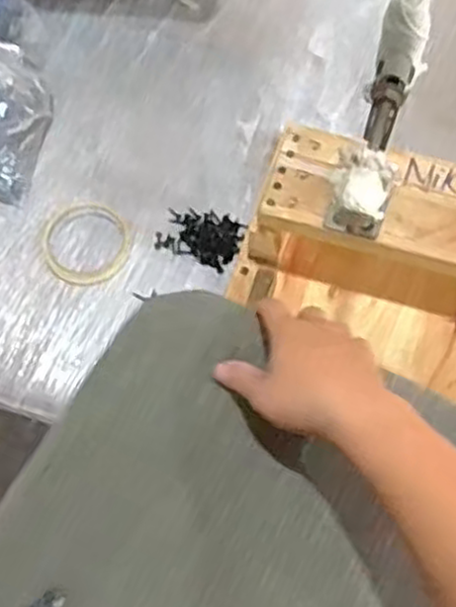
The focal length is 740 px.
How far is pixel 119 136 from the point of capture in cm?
86.6

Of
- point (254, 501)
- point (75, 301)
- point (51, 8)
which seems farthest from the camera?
point (51, 8)

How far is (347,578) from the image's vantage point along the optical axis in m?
0.498

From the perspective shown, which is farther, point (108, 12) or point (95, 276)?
point (108, 12)

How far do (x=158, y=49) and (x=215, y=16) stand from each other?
9.2cm

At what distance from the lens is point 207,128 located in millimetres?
874

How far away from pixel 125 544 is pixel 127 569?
1.8 centimetres

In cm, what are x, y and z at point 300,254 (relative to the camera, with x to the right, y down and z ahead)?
(7.5, -5.0, 77.9)

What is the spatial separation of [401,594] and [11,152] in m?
0.602

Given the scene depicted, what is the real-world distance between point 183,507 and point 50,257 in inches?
14.40

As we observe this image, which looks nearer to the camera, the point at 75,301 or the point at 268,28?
the point at 75,301

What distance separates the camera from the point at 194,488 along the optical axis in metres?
0.531

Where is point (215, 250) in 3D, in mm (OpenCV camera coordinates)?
(-14, -55, 798)

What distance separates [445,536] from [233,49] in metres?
0.711

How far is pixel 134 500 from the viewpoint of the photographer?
0.528 meters

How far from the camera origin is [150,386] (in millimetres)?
566

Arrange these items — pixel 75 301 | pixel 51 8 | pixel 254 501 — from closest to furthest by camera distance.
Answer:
pixel 254 501 → pixel 75 301 → pixel 51 8

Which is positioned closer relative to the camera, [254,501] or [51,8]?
[254,501]

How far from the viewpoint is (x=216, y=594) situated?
0.502 metres

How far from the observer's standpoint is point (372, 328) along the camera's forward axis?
2.435 feet

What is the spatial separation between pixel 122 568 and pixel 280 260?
0.374m

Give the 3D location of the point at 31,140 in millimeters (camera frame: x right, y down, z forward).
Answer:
(-220, -180, 851)

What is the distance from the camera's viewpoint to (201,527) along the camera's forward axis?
1.705 ft
